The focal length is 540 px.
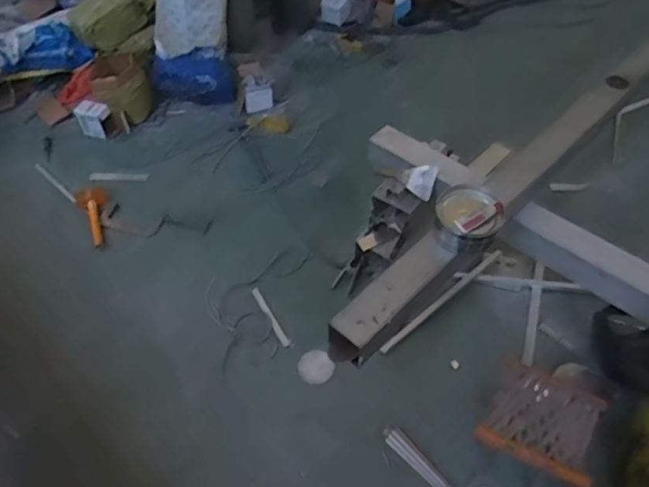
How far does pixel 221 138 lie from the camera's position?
2502 mm

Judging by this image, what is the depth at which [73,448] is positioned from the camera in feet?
6.63

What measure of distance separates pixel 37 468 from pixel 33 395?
0.26 meters

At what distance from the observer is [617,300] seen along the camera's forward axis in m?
1.52

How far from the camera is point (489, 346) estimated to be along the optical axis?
6.437ft

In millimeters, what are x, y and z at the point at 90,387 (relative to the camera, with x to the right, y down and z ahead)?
(-897, 553, 2093)

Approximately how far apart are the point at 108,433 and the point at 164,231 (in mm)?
824

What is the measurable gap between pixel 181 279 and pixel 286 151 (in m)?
0.83

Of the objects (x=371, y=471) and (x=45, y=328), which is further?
(x=45, y=328)

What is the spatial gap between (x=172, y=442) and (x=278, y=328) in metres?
0.61

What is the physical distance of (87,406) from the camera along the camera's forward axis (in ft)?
6.81

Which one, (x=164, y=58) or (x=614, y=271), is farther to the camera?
(x=164, y=58)

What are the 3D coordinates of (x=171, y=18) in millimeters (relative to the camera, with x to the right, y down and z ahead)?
(-711, -1045, 2518)

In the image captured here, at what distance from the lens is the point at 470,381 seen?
194.0cm

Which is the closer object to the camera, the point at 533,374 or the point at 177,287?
the point at 533,374

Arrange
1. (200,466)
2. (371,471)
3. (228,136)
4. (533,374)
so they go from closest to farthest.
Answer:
(533,374) < (371,471) < (200,466) < (228,136)

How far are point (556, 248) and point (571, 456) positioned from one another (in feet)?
1.96

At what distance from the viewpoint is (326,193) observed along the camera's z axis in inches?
105.13

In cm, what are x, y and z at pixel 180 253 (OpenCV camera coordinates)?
(-59.4, 4.0, 224.0)

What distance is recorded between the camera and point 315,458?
5.674 ft

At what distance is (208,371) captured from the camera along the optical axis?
201.7 cm

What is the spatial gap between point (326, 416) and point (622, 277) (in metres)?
1.00

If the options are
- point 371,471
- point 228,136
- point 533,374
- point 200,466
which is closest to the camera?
point 533,374
